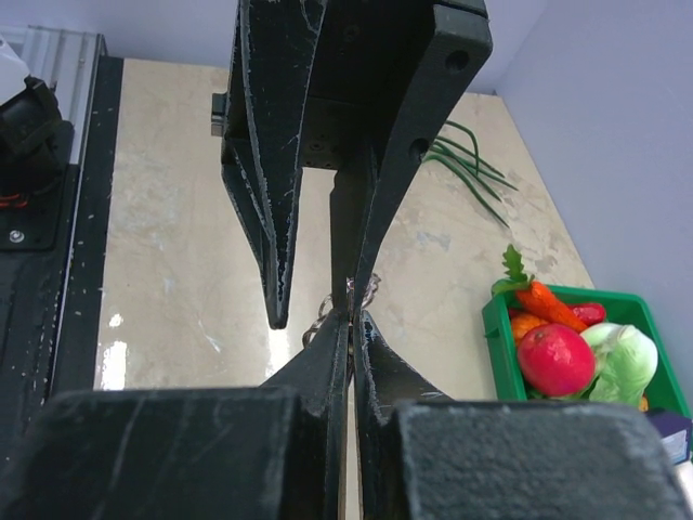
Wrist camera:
further back: the spot at 248,326 or the spot at 180,74: spot at 180,74
camera depth of the spot at 382,349 (mm): 104
the spot at 423,432 depth (from camera) (mm): 32
the spot at 444,325 camera distance (mm): 573
